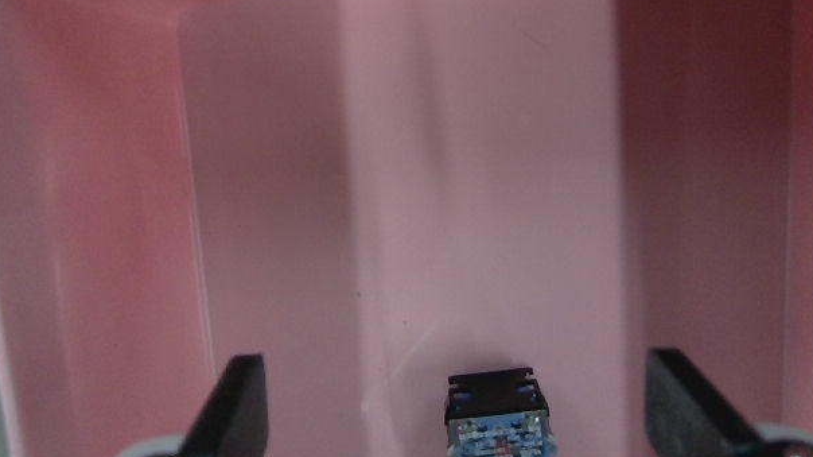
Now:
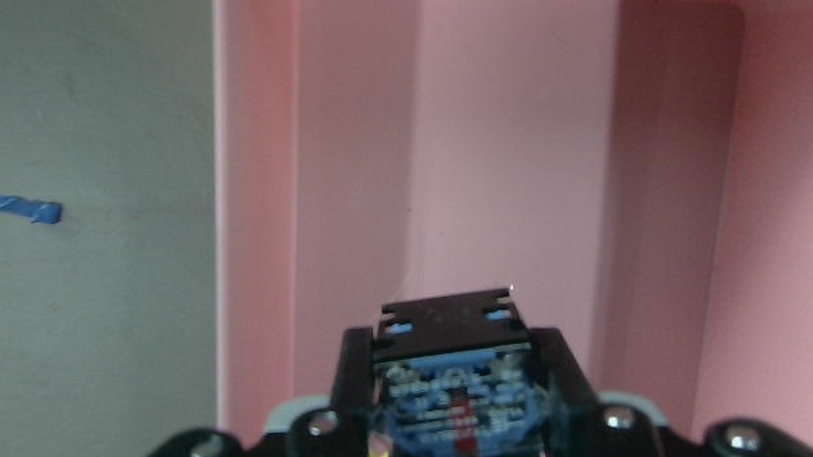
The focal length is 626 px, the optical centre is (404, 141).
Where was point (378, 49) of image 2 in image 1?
[293, 84]
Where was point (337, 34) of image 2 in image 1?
[235, 71]
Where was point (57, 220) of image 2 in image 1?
out of view
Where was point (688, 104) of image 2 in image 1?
[725, 111]
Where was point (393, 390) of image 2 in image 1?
moved
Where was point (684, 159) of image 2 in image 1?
[728, 186]
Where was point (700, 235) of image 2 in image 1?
[762, 285]
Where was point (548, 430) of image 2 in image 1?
on the gripper
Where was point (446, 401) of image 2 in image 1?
moved
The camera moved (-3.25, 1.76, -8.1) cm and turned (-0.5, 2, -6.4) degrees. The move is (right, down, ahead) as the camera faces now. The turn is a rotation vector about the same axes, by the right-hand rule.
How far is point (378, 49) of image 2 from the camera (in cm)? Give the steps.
In image 1: (293, 84)
Lens distortion: small
With the camera's turn undone = (293, 84) rotated by (0.5, -2, 6.4) degrees = (278, 65)
Disparity in x = 278 - 378 = -100 px
Pixels from centre = 278 - 404 = -126 px
Depth = (focal length * move right - pixels from centre * move ahead) / disparity = (626 * (-3.25) - (-126) * (-8.1)) / (-100) = (-2034.5 - 1020.6) / (-100) = -3055.1 / (-100) = 30.6 cm
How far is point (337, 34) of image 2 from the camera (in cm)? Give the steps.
In image 1: (235, 71)
Lens distortion: small
With the camera's turn undone = (235, 71) rotated by (0.5, -2, 6.4) degrees = (220, 45)
Disparity in x = 220 - 337 = -117 px
Pixels from centre = 220 - 404 = -184 px
Depth = (focal length * move right - pixels from centre * move ahead) / disparity = (626 * (-3.25) - (-184) * (-8.1)) / (-117) = (-2034.5 - 1490.4) / (-117) = -3524.9 / (-117) = 30.1 cm
